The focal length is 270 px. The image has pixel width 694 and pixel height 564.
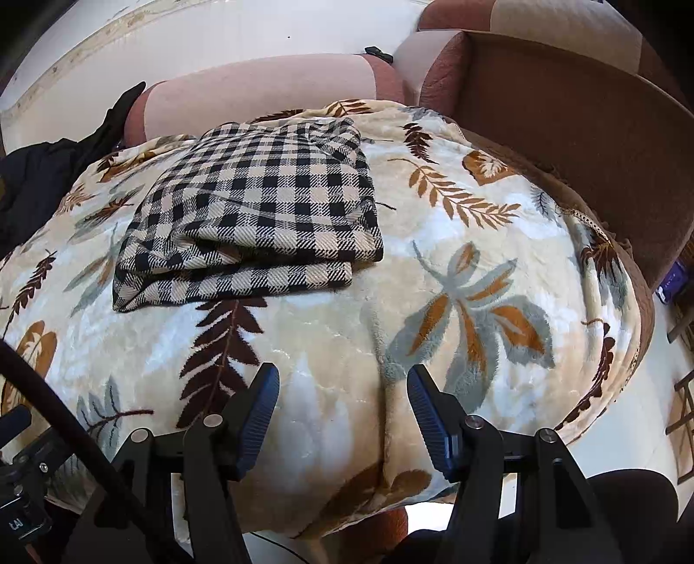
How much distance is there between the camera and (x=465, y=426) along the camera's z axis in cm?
7.1

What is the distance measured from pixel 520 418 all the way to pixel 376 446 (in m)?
0.104

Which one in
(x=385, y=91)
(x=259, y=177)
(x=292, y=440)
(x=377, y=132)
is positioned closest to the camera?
(x=292, y=440)

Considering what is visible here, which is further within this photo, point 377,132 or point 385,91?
point 385,91

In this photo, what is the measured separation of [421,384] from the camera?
0.320 ft

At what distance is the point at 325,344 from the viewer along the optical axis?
0.536 feet

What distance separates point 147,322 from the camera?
164 millimetres

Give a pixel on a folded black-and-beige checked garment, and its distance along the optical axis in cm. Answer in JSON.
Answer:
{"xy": [256, 216], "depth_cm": 17.3}

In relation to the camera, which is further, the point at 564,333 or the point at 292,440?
the point at 564,333

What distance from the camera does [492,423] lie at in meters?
0.140

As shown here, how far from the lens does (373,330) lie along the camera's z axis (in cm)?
16.9

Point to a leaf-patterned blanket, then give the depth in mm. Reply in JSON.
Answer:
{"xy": [329, 347], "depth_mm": 162}

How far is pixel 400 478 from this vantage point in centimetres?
13.1

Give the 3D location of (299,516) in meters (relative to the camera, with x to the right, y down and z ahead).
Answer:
(-0.025, 0.130, 0.116)

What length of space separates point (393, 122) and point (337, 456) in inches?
24.61

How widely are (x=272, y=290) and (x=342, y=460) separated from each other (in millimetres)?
119

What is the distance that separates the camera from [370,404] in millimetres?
145

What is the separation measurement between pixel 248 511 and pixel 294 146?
12.24 inches

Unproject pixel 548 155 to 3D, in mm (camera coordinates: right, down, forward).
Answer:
(439, -300, 375)

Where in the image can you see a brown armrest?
(564, 126)
